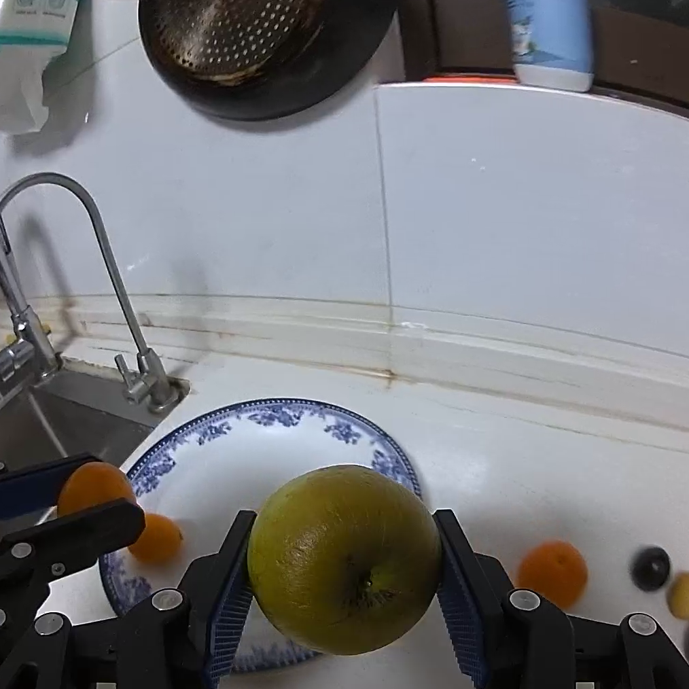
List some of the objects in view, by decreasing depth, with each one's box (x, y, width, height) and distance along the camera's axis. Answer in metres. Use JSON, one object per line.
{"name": "blue and white plate", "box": [99, 398, 322, 274], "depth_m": 0.309}
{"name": "black round fruit", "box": [631, 546, 40, 46], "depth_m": 0.181}

